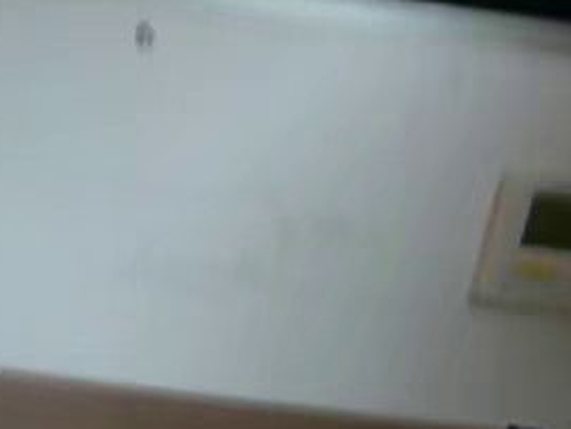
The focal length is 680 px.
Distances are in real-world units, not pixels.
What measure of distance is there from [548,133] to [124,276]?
401 mm

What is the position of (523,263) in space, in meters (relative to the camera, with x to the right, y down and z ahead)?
(0.212, 0.046, 0.689)

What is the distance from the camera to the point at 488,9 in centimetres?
64.6

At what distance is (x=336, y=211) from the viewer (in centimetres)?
64.9

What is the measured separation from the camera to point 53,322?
622 millimetres

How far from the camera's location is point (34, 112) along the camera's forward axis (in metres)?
0.572

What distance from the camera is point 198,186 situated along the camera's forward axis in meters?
0.618

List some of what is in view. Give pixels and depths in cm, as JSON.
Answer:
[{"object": "small wall panel", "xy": [557, 238], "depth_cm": 68.9}]

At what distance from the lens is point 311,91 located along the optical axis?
61.8cm

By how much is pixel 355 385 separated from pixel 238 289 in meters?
0.155

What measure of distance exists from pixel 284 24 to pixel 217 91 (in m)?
0.080

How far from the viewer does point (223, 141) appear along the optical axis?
612 millimetres

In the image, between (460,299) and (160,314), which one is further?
(460,299)

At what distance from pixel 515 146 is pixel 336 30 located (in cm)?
19.3

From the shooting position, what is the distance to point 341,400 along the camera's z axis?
699 millimetres

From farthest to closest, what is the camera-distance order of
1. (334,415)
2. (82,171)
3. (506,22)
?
(334,415) > (506,22) > (82,171)

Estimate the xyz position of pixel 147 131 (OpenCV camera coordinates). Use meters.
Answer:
(-0.122, -0.074, 0.597)

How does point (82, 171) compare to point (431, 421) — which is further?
point (431, 421)
